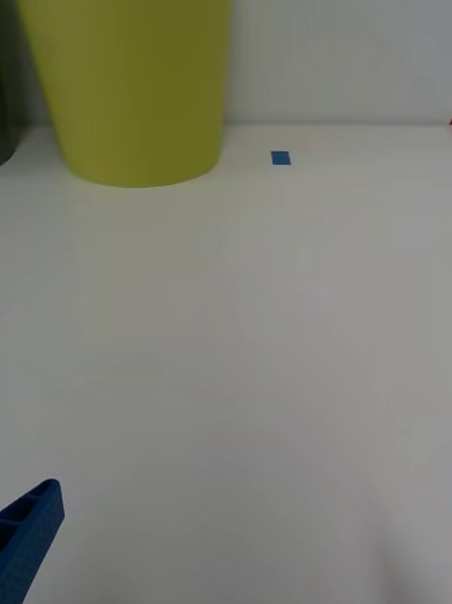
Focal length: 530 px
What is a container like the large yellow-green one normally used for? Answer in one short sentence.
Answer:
It is normally used for holding things.
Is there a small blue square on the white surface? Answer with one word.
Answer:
Yes
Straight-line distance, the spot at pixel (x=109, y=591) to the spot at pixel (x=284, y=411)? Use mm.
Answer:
Around 120 mm.
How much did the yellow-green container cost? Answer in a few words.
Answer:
Can't tell from the photo.
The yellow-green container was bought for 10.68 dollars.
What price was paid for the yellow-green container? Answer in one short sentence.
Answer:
The yellow-green container was bought for 10.68 dollars.
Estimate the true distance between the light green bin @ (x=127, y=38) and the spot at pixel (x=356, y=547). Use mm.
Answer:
The distance is about 388 mm.
